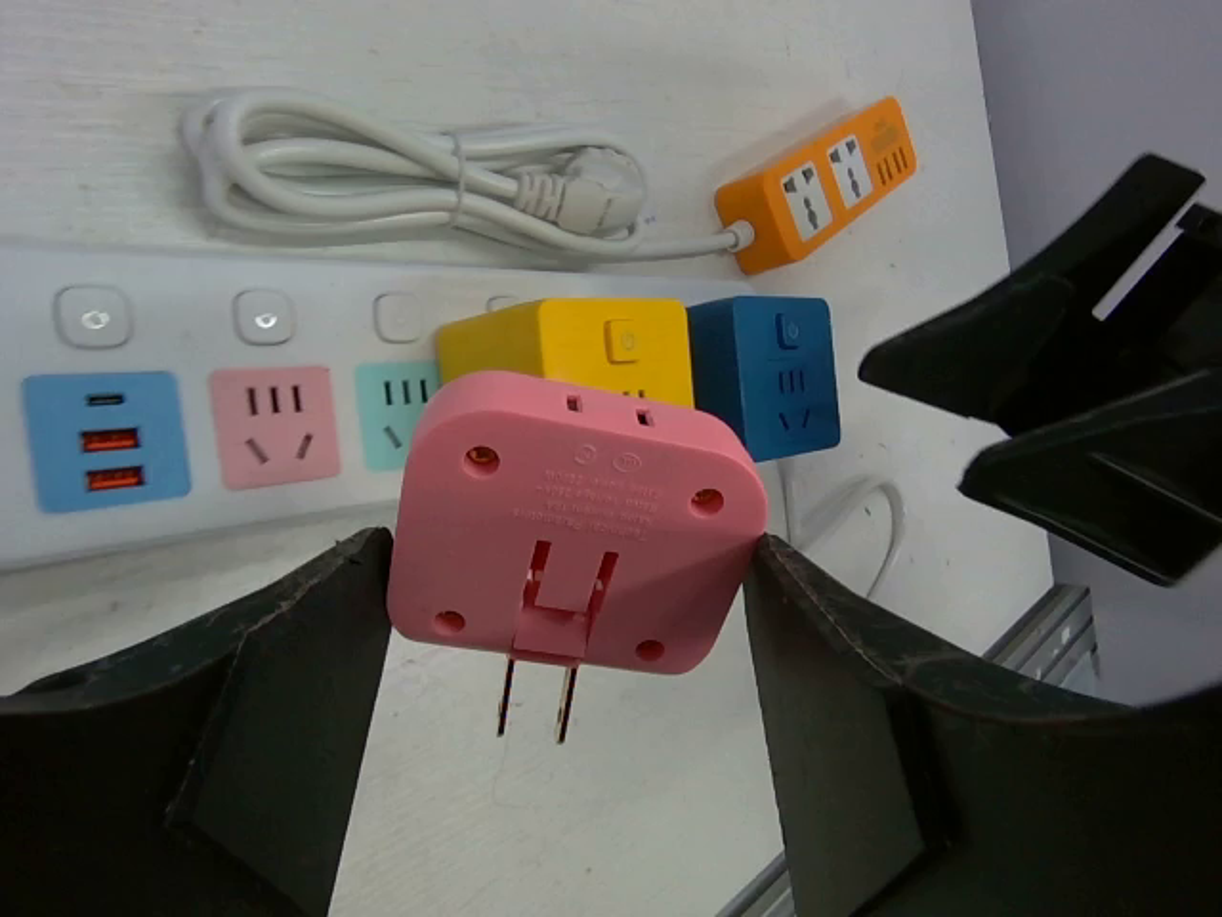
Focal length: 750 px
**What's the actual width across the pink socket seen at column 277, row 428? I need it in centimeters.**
about 3.3 centimeters

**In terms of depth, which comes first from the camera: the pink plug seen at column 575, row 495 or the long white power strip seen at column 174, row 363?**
the pink plug

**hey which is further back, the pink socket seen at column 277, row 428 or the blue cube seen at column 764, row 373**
the blue cube

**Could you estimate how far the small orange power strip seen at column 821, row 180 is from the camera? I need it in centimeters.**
about 39.4 centimeters

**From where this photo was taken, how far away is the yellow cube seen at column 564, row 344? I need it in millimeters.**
about 209 millimeters

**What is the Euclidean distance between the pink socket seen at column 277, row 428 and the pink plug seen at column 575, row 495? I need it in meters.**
about 0.127 meters

